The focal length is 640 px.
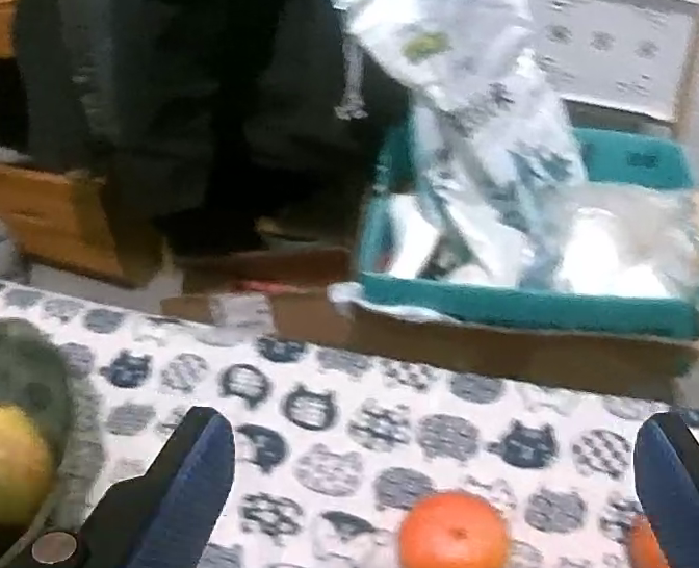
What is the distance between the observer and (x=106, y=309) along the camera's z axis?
20.56 inches

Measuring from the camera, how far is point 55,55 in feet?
2.196

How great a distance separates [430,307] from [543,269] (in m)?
0.117

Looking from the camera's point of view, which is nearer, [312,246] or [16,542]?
[16,542]

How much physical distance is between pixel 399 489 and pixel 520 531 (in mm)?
84

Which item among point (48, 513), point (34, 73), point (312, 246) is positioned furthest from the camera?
point (312, 246)

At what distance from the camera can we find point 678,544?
8.5cm

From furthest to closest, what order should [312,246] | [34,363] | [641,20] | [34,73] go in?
[312,246] → [34,73] → [641,20] → [34,363]

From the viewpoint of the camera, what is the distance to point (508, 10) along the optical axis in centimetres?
59.7

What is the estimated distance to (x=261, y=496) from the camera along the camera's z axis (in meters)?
0.400

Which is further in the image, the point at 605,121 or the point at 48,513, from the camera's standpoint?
the point at 605,121

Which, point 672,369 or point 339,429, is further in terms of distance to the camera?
point 672,369

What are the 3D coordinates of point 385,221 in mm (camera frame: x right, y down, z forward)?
(37, -65, 666)

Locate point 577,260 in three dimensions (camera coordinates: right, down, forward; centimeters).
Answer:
(21.4, -2.1, 57.9)

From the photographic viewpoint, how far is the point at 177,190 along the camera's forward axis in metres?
0.699

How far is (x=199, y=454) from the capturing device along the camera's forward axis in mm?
103

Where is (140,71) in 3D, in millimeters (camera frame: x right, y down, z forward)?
(-214, -209, 597)

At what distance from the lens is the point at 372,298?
1.937 ft

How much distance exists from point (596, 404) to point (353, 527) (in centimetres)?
18.8

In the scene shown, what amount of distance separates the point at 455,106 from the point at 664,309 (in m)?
0.267

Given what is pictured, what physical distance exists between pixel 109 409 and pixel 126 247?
60.5cm

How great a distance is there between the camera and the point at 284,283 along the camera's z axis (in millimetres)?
959

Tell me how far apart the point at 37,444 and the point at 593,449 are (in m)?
0.376
